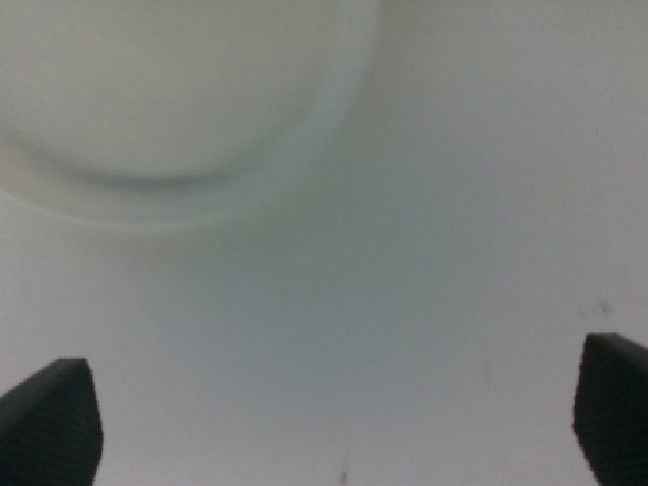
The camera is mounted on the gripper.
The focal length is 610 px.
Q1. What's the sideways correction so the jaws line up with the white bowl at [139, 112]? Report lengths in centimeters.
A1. 7.0 centimeters to the left.

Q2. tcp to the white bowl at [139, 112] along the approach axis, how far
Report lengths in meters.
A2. 0.143 meters.

